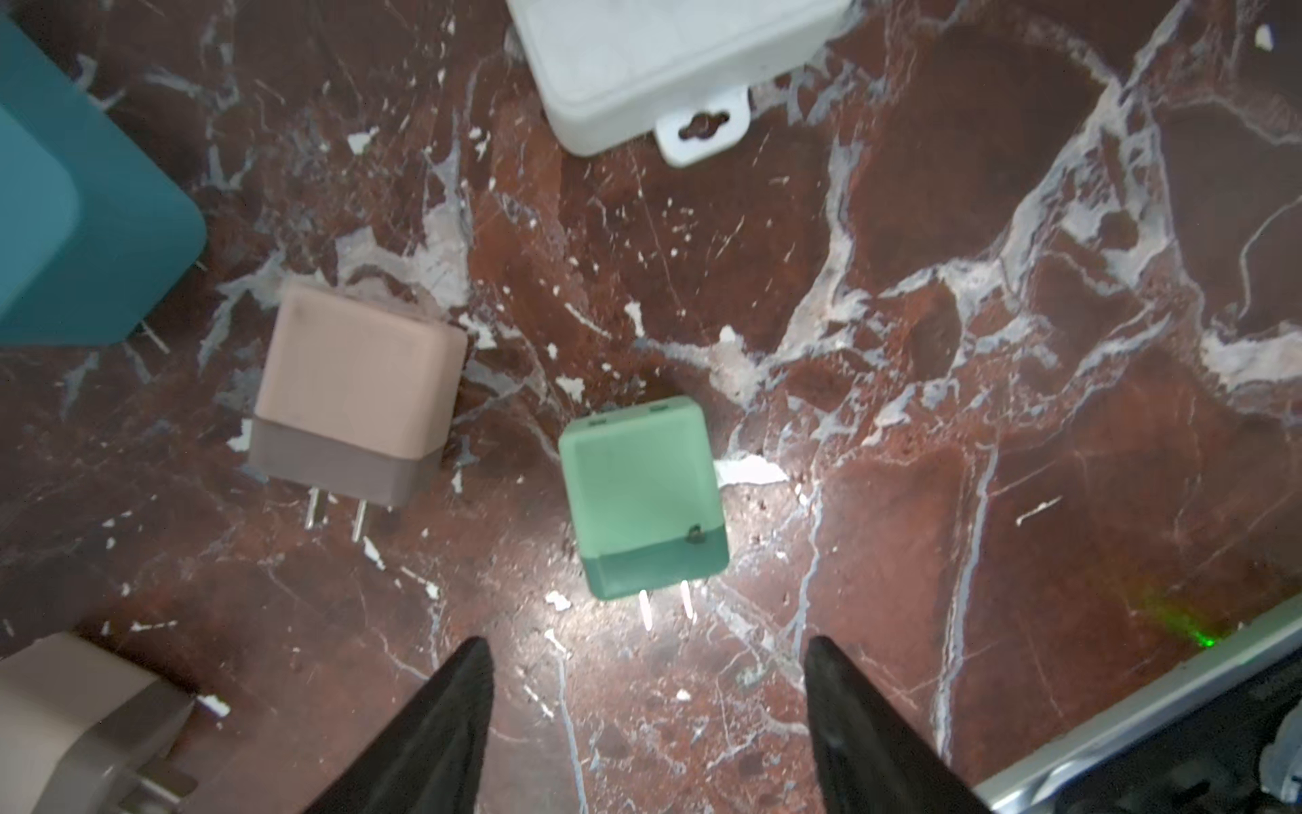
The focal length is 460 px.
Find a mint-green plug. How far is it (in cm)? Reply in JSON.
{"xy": [645, 497], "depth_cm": 12.3}
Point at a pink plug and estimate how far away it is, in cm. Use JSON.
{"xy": [357, 394], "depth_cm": 11.4}
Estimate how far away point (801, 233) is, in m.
0.14
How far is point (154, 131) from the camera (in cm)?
12.6
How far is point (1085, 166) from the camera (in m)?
0.14
